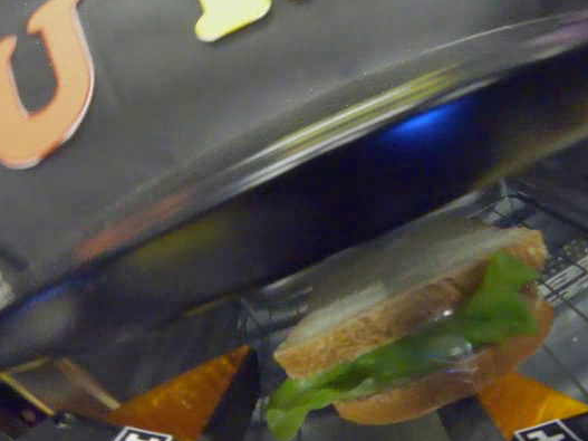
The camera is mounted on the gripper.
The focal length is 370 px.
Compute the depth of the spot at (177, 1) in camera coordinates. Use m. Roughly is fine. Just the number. 0.44
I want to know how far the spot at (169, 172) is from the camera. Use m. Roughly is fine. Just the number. 0.54
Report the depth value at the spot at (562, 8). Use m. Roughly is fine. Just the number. 0.37
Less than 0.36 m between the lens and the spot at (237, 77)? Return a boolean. False
